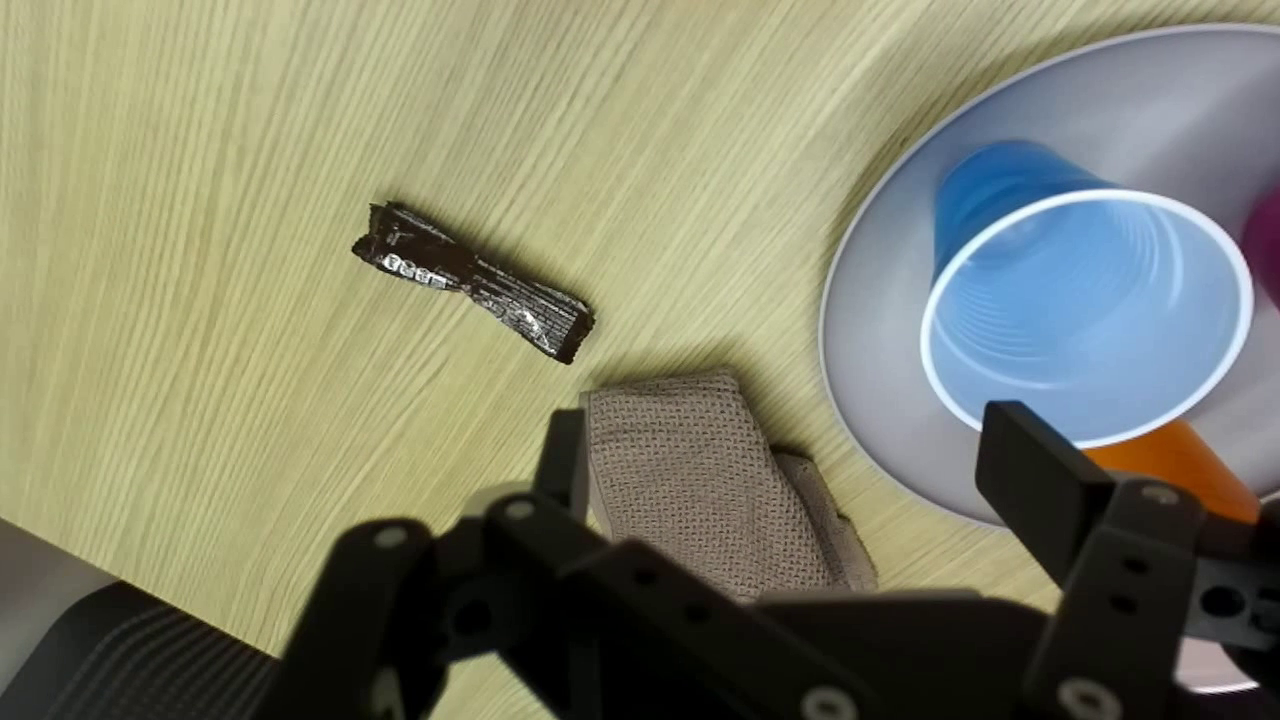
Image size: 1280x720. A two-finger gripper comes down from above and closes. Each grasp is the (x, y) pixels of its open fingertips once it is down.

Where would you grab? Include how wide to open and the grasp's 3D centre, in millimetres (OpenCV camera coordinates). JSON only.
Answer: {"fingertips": [[491, 214], [495, 326]], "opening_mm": 68, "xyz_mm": [-82, -42, 393]}

